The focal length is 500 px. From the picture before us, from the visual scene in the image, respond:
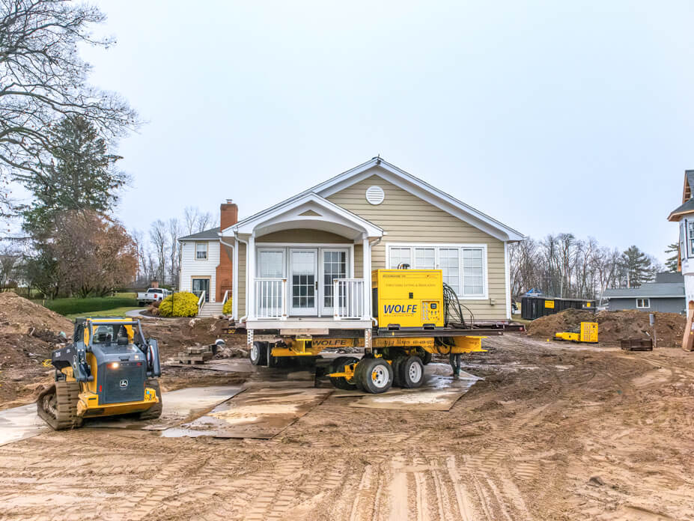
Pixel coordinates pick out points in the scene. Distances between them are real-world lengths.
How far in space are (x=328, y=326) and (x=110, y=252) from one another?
3324 centimetres

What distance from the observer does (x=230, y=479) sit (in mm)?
5500

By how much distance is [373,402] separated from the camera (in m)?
10.3

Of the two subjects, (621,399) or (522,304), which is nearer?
(621,399)

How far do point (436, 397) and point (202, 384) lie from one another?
6.10 meters

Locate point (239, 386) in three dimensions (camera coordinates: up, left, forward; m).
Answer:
(-3.19, 2.72, 12.52)

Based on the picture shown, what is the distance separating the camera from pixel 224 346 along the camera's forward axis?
2059 centimetres

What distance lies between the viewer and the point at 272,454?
6.51 meters

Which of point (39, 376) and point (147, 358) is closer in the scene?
point (147, 358)

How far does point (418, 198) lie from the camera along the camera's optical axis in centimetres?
1441

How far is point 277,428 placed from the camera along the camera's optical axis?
7.99 m

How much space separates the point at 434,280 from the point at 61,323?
16695 mm

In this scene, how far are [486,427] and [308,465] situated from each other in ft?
11.2

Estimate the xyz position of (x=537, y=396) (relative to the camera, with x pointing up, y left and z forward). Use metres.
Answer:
(-3.07, -4.30, 11.20)

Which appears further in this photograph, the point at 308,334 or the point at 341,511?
the point at 308,334

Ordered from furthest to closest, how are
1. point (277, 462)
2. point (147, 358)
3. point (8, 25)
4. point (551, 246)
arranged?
point (551, 246) > point (8, 25) > point (147, 358) > point (277, 462)

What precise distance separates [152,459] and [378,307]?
6366 mm

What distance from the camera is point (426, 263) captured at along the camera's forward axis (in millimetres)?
14180

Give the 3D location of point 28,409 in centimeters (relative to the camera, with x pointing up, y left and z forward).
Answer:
(-289, 615, 958)

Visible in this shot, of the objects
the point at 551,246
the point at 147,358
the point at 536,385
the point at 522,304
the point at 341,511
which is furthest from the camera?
the point at 551,246

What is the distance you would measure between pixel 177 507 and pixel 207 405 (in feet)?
17.9

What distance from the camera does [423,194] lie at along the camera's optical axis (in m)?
14.4

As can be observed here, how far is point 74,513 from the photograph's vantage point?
4.60 meters
